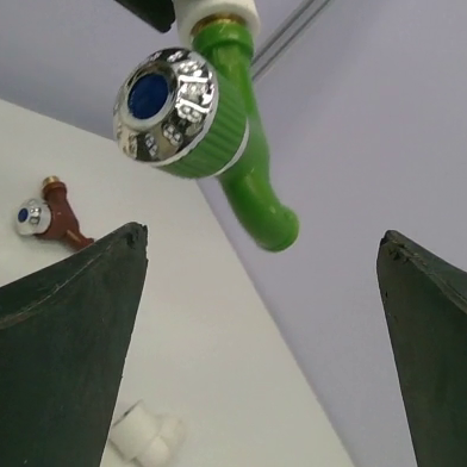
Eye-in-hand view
The horizontal direction the green faucet at pixel x=197, y=123 must move in the image to reach the brown faucet at pixel x=53, y=220 is left.
the depth move for the brown faucet at pixel x=53, y=220 to reach the green faucet at pixel x=197, y=123, relative to the camera, is closer
